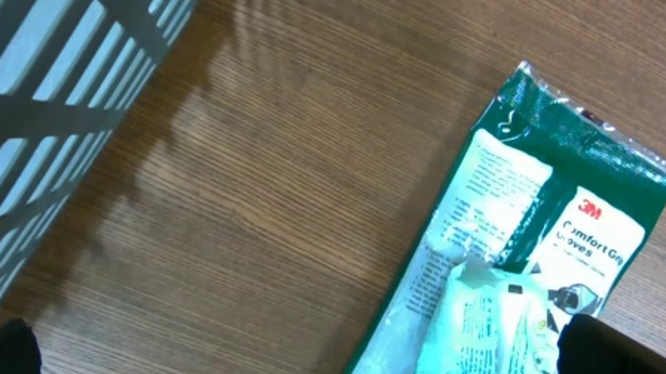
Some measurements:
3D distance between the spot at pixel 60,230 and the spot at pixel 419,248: 8 inches
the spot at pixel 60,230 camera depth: 11 inches
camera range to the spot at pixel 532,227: 12 inches
